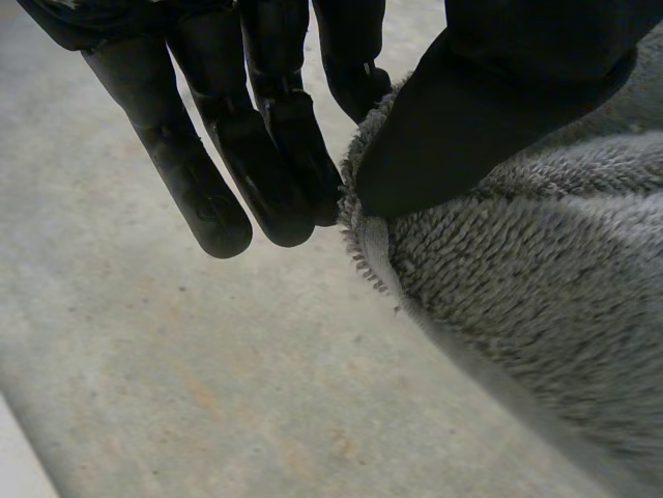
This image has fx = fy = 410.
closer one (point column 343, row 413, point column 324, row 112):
point column 343, row 413
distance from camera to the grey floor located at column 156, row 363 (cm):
59.9
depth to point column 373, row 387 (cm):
55.4
